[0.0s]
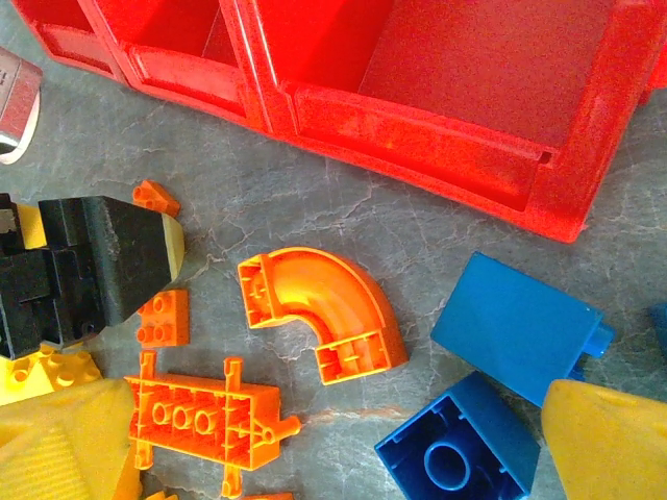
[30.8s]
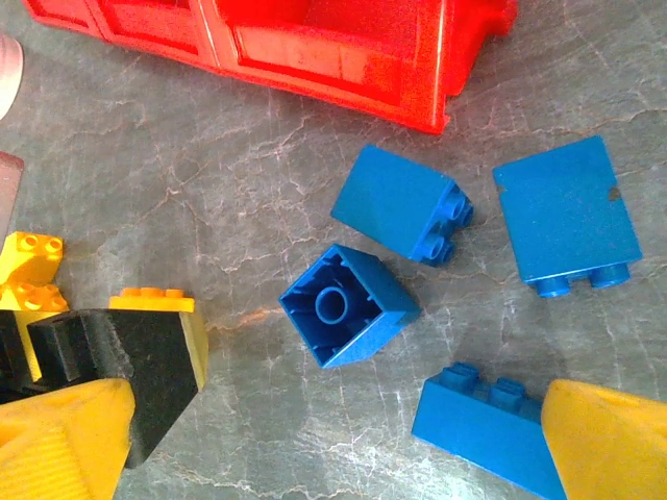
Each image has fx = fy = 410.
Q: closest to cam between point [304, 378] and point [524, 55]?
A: point [524, 55]
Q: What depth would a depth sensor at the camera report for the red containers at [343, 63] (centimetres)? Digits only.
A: 15.9
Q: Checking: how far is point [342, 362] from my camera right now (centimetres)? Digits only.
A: 14.8
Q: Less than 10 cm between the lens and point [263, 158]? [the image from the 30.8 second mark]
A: No
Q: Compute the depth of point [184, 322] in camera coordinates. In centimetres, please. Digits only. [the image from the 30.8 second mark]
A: 17.1
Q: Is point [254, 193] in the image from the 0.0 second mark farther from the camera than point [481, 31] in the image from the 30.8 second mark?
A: Yes
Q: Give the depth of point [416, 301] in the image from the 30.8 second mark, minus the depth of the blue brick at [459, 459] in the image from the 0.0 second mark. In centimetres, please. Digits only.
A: 4.8
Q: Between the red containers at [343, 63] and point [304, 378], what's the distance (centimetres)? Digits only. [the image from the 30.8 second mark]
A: 13.9
